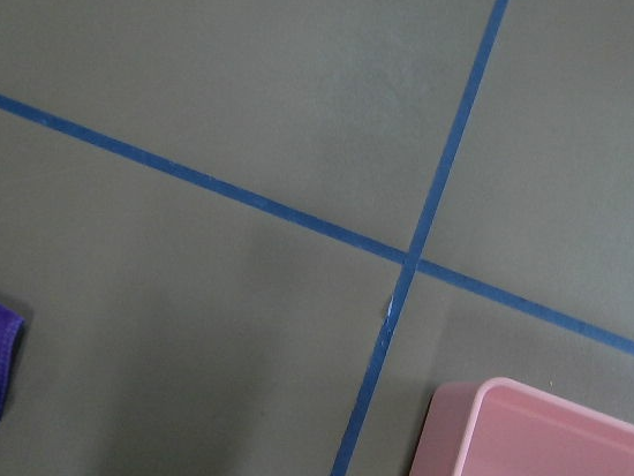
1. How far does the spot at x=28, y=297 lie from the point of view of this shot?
14.9 in
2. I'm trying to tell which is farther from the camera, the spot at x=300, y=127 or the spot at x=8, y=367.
the spot at x=300, y=127
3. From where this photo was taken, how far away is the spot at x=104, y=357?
14.7 in
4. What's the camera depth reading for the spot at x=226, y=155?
15.9 in
